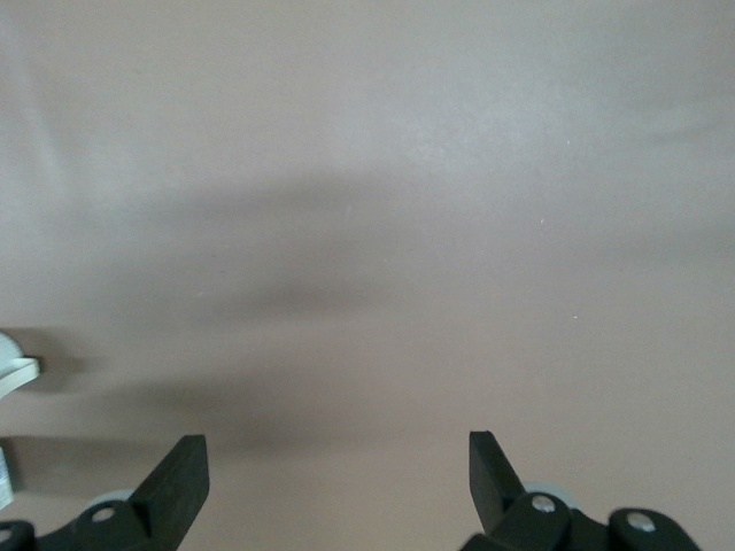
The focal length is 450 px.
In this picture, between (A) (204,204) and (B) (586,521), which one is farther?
(A) (204,204)

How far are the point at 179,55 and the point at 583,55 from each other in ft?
1.264

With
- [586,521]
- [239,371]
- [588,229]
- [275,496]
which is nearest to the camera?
[586,521]

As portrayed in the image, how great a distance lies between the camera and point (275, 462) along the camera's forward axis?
0.540m

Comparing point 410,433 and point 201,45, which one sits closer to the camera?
point 201,45

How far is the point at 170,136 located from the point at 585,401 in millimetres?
531

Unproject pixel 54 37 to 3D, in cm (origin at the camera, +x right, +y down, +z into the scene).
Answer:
(-30.7, -23.4, 42.9)

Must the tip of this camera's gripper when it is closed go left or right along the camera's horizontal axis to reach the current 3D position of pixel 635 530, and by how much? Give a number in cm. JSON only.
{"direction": "right", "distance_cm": 6.6}

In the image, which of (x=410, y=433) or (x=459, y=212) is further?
(x=410, y=433)

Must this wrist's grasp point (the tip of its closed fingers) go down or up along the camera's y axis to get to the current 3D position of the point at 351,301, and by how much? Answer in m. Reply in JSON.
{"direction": "up", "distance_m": 0.034}

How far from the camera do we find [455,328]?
0.485 metres

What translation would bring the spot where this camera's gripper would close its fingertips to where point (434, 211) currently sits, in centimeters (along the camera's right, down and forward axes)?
(7.6, -12.7, 29.1)

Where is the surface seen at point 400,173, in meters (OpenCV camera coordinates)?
(0.030, -0.104, 0.447)

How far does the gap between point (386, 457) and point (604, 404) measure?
10.17 inches

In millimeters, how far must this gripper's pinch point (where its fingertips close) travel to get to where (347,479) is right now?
421

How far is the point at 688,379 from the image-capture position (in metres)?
0.488

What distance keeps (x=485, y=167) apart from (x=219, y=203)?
274mm

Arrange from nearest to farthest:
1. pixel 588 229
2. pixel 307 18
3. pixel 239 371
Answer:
pixel 307 18, pixel 588 229, pixel 239 371

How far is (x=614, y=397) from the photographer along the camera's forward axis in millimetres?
498

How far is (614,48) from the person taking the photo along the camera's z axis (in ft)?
1.341

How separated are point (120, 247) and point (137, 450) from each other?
0.838 ft

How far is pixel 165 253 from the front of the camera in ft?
1.571

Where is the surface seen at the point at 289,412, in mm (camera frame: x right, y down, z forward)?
(-94, 159, 521)

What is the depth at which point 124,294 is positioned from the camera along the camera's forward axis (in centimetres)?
49.3

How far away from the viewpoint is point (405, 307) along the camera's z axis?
1.580 ft

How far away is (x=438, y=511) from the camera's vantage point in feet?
1.793

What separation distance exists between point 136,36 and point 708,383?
0.699 meters
